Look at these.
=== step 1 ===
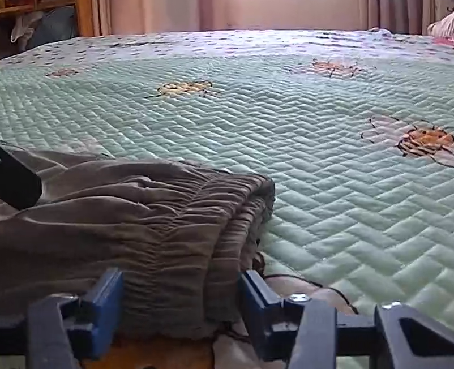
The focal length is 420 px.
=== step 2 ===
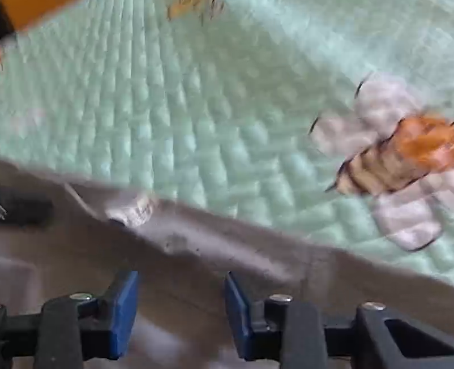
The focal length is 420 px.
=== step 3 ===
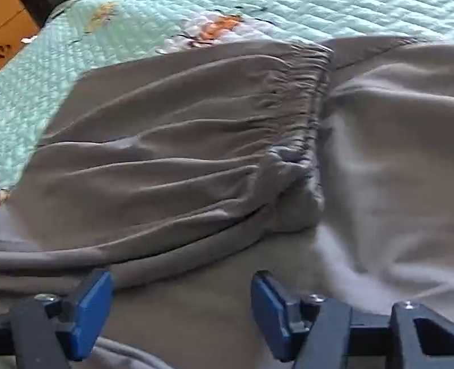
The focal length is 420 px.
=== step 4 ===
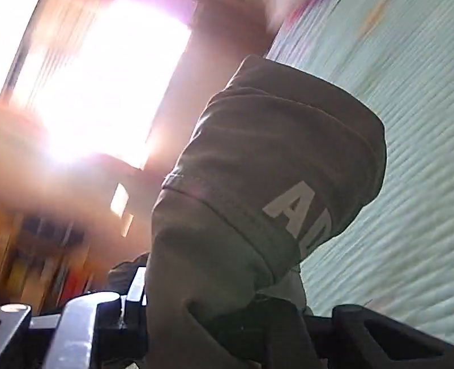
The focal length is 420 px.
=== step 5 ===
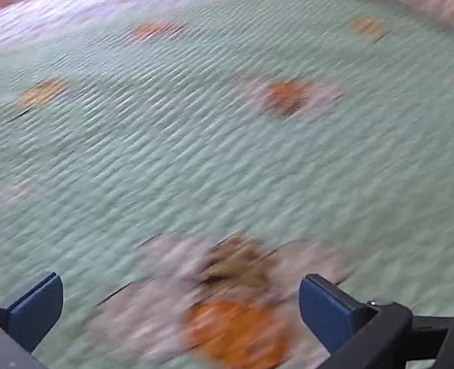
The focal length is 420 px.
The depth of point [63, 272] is 0.30 m.
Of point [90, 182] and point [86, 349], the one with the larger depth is point [90, 182].
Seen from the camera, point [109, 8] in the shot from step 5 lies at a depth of 1.05 m.
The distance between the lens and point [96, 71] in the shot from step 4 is 2.81 m.
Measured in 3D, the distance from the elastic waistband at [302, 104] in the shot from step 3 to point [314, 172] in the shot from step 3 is 0.04 m.
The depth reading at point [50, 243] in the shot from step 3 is 0.24 m.
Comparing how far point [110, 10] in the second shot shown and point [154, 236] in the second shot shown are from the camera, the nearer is point [154, 236] in the second shot shown.
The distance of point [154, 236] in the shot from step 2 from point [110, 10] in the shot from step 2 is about 0.44 m.
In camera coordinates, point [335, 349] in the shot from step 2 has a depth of 0.09 m.
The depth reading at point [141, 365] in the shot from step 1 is 0.15 m.
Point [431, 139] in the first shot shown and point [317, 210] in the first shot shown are 0.19 m apart.
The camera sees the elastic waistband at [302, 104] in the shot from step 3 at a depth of 0.21 m.
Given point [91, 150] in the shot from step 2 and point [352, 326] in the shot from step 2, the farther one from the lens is point [91, 150] in the shot from step 2.
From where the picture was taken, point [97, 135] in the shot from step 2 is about 0.31 m away.
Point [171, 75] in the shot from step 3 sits 0.28 m from the camera.
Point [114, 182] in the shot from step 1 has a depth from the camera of 0.23 m.
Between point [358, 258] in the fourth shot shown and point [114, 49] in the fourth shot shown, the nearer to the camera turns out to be point [358, 258] in the fourth shot shown.
